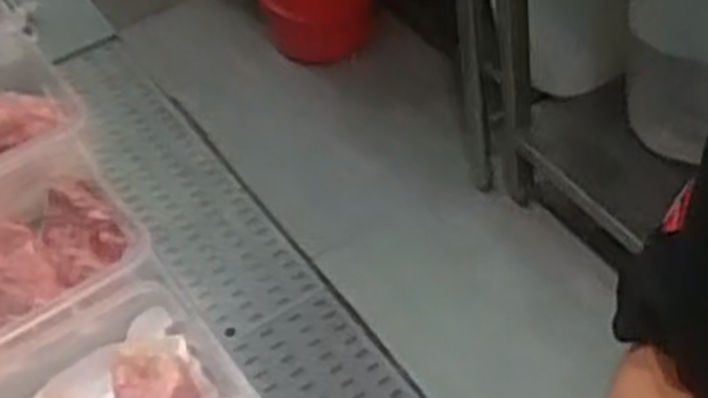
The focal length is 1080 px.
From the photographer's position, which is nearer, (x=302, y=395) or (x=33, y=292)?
(x=33, y=292)

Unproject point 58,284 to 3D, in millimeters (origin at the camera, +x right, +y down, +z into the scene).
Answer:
(-225, 66, 850)

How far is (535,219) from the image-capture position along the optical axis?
64.25 inches

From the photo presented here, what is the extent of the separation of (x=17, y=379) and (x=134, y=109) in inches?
58.28

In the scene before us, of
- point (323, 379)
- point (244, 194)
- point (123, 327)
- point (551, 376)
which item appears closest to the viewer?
point (123, 327)

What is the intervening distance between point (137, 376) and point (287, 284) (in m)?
1.09

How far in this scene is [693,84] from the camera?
1393 mm

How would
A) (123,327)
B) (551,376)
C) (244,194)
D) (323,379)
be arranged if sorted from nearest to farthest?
1. (123,327)
2. (551,376)
3. (323,379)
4. (244,194)

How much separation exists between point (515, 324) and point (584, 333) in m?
0.10

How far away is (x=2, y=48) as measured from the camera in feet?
3.15

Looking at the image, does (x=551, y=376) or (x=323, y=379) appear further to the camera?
(x=323, y=379)

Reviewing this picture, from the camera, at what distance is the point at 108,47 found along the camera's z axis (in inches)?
92.54

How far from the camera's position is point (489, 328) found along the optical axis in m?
1.60

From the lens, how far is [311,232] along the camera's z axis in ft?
6.14

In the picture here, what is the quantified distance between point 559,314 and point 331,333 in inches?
16.43

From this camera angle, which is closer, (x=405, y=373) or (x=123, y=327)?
(x=123, y=327)

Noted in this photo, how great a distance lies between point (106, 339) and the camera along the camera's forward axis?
78.9 cm

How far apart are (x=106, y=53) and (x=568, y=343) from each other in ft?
4.07

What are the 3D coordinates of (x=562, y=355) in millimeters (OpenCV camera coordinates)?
(305, 230, 1564)

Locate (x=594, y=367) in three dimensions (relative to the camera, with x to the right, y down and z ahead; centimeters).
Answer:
(34.9, 24.4, 155.0)

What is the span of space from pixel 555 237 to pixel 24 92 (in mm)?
852

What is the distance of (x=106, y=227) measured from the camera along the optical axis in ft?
2.75

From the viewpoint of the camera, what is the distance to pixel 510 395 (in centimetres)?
158.8
